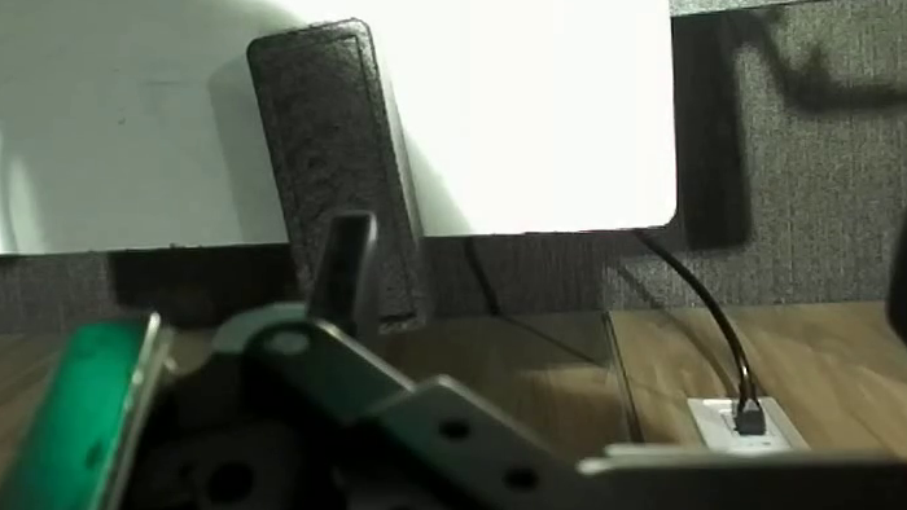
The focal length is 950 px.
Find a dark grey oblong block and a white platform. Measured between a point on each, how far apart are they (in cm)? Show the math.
Dark grey oblong block: at (321, 127), depth ≈ 36.5 cm
White platform: at (69, 69), depth ≈ 40.0 cm
Difference in the image plane ≈ 11.5 cm
Depth difference = 40.0 - 36.5 = 3.5 cm
Distance = √(difference in the image plane² + depth difference²) = √(11.5² + 3.5²) = 12.0 cm
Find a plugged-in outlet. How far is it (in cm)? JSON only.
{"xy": [741, 427], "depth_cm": 83.9}
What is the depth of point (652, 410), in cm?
92.2
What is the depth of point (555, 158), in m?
0.387
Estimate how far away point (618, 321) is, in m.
1.252
